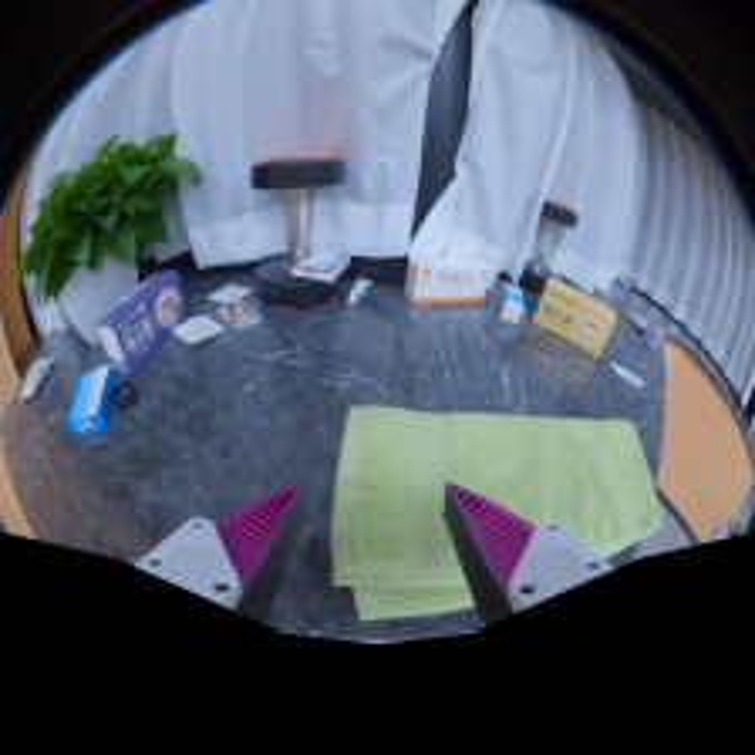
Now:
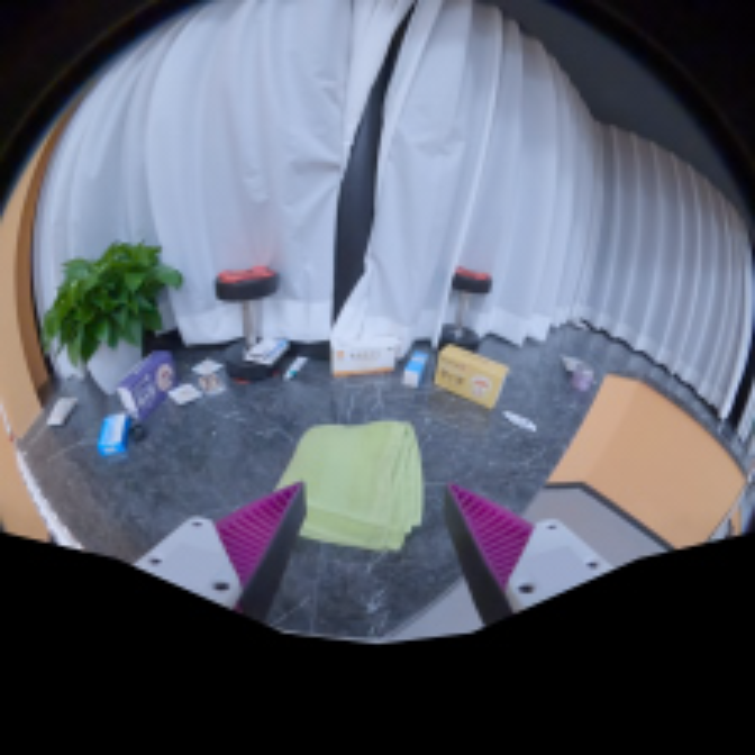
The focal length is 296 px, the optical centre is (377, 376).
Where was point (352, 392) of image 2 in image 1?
[446, 324]
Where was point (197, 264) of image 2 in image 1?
[224, 156]
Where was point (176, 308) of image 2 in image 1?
[190, 216]
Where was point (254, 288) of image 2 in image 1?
[312, 172]
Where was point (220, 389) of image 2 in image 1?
[252, 320]
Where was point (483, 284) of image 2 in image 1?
[572, 219]
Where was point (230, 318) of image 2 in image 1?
[265, 228]
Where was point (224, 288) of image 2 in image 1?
[265, 173]
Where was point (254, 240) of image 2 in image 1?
[311, 124]
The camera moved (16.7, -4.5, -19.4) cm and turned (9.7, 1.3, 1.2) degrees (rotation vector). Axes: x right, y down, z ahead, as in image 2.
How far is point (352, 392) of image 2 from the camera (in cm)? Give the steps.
Same point in image 1: (446, 324)
Lens distortion: small
With the camera's turn undone = (446, 324) rotated by (-9.7, -1.3, -1.2) degrees = (437, 373)
Disparity in x = 437 − 352 = 85 px
Pixels from centre = 437 − 377 = 60 px
Depth = (focal length × move right − pixels from centre × move ahead) ÷ disparity = (296 × 16.7 − 60 × (-19.4)) ÷ 85 = (4943.2 − (-1164)) ÷ 85 = 6107.2 ÷ 85 = 71.8 cm
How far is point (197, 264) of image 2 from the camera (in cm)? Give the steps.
Same point in image 1: (224, 156)
Lens distortion: too large to triangulate
Estimated depth ≈ 61.4 cm
